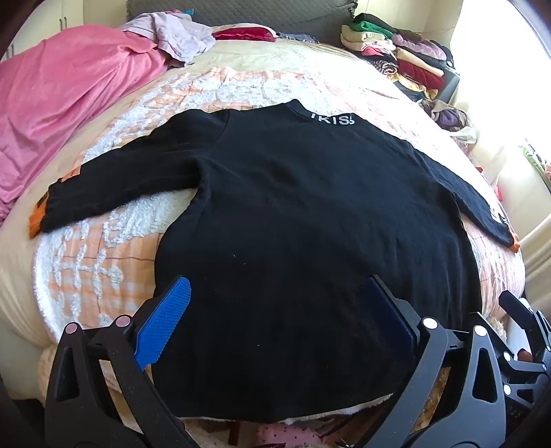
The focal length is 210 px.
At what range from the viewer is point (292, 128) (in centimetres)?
32.0

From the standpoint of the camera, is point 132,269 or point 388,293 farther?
point 132,269

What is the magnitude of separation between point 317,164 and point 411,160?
209 mm

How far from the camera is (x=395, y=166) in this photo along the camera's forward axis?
1.021 ft

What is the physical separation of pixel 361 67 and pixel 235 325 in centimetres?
127.9

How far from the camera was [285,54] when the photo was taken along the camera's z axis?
0.782 meters

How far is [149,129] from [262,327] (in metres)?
0.352

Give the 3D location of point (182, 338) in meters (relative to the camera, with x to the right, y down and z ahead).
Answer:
(-0.076, 0.096, 0.141)

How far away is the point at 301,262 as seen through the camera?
0.608 feet

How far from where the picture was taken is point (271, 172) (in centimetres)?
25.1

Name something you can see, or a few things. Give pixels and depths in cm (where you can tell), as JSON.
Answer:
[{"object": "small black long-sleeved sweater", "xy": [292, 213], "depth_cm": 21.3}, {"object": "pink blanket", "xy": [69, 103]}]

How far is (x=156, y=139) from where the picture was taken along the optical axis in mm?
264

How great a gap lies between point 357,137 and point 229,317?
0.345m

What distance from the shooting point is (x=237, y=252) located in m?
0.178

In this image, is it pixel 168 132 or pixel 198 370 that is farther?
pixel 168 132

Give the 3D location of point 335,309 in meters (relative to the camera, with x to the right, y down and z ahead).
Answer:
(0.053, 0.079, 0.170)

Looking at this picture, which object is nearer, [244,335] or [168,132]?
[244,335]

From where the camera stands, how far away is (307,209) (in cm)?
22.0
